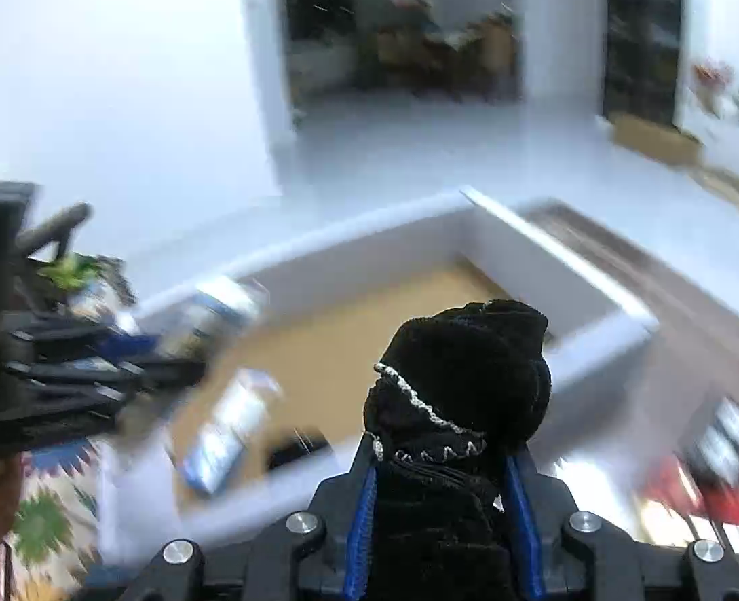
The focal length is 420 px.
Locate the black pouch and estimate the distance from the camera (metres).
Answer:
(459, 453), 0.101 metres

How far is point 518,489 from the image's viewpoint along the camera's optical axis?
0.280 feet

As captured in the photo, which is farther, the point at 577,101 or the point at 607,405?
the point at 577,101

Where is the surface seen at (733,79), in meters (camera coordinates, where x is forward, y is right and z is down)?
(1.706, 2.314, -1.599)

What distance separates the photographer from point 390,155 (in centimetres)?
267.3

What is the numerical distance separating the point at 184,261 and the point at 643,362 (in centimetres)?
194.7

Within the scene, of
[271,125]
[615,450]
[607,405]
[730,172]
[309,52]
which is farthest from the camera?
[309,52]

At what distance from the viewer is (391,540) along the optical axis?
0.09 metres

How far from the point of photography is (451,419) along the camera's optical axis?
106 millimetres

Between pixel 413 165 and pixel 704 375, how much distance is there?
7.486 feet

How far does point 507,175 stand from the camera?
2179 millimetres

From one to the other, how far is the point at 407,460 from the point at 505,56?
4.58m

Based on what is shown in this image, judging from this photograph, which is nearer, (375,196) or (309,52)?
(375,196)

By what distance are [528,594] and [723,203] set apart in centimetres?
268.0

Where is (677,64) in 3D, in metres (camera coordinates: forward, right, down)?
(2.042, 2.086, -1.791)

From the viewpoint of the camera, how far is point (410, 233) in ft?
1.74

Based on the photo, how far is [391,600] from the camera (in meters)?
0.08

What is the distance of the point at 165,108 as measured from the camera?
5.502ft
